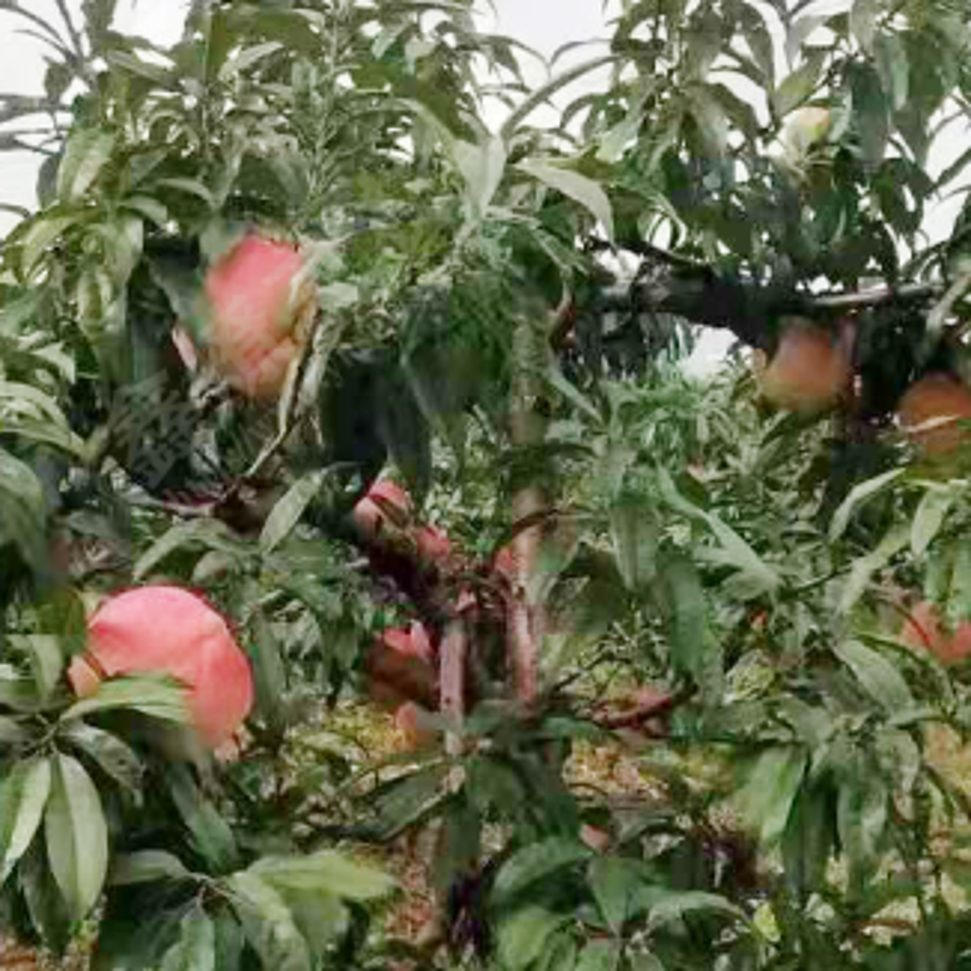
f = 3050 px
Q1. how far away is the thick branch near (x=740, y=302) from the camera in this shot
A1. 2.06 m

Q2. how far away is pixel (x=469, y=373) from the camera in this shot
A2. 1.69 m

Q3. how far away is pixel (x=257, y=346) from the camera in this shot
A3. 1.70 m

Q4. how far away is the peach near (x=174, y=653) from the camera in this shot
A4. 1.56 m

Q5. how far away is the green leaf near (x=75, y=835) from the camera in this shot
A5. 1.42 m

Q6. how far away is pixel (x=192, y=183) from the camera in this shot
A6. 1.67 m

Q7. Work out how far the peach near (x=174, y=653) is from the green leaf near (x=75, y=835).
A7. 0.17 m

